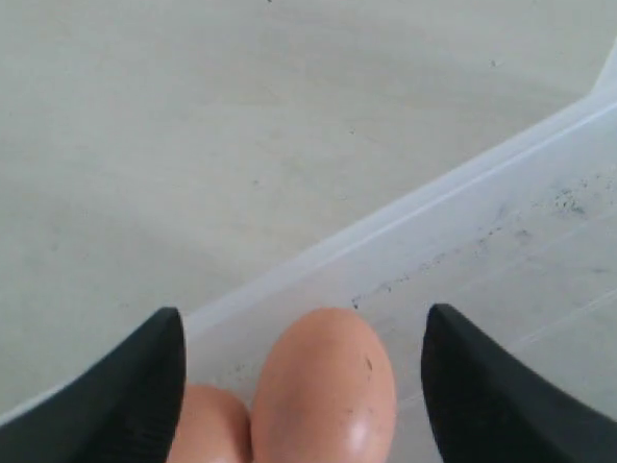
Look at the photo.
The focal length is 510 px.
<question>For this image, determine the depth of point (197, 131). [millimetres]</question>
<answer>Looks like 239 millimetres.</answer>
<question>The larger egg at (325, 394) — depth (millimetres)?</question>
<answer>It's roughly 142 millimetres from the lens.</answer>
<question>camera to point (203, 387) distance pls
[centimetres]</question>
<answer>About 16.1 centimetres from the camera.</answer>
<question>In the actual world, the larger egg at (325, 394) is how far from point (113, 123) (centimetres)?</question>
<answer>Best guess: 17.8 centimetres.</answer>
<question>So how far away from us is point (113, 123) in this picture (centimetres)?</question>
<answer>About 25.1 centimetres from the camera.</answer>
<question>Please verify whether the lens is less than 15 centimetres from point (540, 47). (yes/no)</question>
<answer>no</answer>
